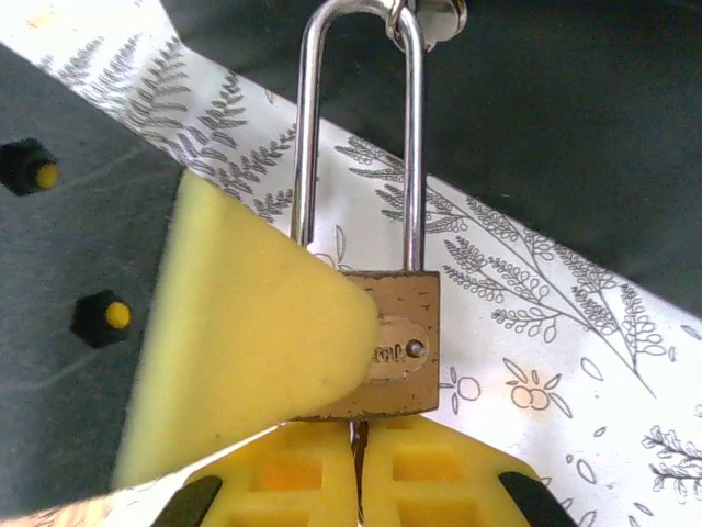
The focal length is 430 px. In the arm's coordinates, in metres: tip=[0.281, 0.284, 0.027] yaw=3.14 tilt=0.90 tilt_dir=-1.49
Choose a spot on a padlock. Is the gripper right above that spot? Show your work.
Padlock: pixel (400, 387)
Going straight down, the gripper lands at: (359, 426)
Error right in the image ≈ 0.010 m
Error up in the image ≈ 0.004 m
Image right, in the arm's axes = (cos(yaw), sin(yaw)) = (cos(3.14), sin(3.14)) = (-1.000, 0.002)
Image up, in the arm's axes = (-sin(yaw), cos(yaw)) = (-0.002, -1.000)
Move = error right × image right + error up × image up = 0.010 × (-1.000, 0.002) + 0.004 × (-0.002, -1.000) = (-0.010, -0.004) m
New position = tip + move = (0.281, 0.284) + (-0.010, -0.004) = (0.271, 0.280) m
Length of the move = √((-0.010)² + (-0.004)²) = 0.011 m
Lined up (within 0.02 m)? 0.011 < 0.02, so yes
